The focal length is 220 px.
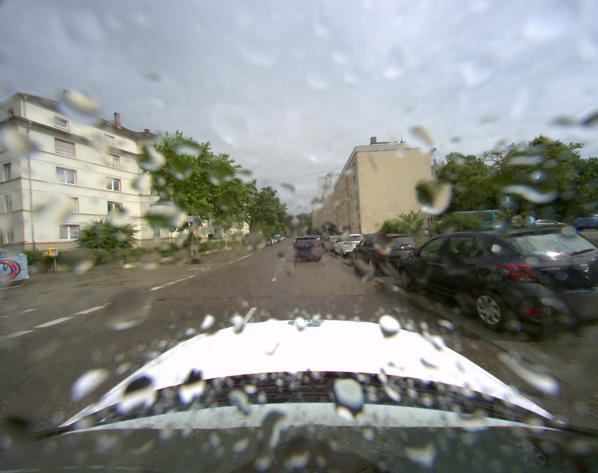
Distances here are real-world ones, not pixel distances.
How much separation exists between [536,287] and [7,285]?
16020mm

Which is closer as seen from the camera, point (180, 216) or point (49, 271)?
point (49, 271)

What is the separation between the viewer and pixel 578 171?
29.5 meters

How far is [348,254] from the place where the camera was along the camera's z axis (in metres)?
14.5

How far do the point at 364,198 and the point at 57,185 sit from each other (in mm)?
38722

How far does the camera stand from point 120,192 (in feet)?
95.3

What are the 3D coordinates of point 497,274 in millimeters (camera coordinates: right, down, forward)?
(2839, 566, 3278)

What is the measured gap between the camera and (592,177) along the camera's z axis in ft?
99.8

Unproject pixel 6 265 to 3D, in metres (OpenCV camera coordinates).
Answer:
(-11.62, 1.19, 8.77)

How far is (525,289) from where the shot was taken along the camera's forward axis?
9.72 feet

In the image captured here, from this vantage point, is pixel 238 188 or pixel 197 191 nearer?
pixel 197 191

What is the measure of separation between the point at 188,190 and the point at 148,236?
60.1 feet

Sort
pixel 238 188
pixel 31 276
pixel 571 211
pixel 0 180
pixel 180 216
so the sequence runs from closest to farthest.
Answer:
pixel 31 276 → pixel 180 216 → pixel 238 188 → pixel 0 180 → pixel 571 211

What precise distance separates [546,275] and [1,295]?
51.6ft

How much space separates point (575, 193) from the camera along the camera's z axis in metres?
29.4

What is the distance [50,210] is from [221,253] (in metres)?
17.0

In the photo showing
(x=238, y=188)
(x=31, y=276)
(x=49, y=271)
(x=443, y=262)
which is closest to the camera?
(x=443, y=262)

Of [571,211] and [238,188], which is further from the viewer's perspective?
[571,211]

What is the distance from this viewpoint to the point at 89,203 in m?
25.8

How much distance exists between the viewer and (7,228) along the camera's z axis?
22.2 m

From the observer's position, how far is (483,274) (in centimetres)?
346

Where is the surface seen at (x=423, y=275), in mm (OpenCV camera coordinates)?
(2721, 891, 5040)

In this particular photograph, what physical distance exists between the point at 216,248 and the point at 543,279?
30.8 meters
